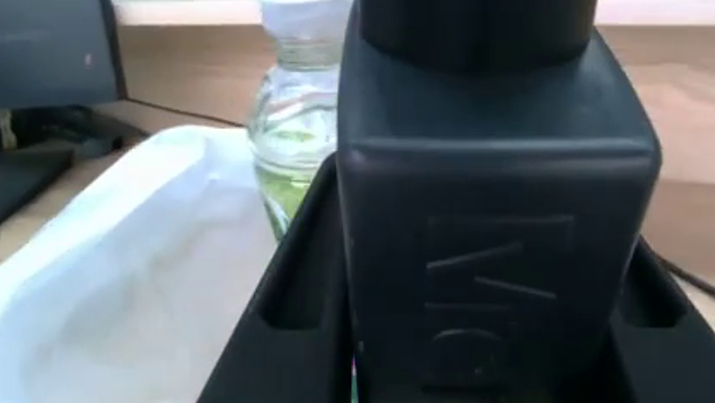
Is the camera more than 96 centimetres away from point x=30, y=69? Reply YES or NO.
NO.
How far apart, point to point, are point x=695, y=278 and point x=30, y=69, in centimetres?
It's about 55.0 centimetres.
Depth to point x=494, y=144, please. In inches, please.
I'd estimate 2.3 inches.
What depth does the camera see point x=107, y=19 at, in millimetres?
Estimated at 481 millimetres.
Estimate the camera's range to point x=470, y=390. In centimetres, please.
8.3 centimetres.
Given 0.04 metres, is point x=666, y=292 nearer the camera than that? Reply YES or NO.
NO.
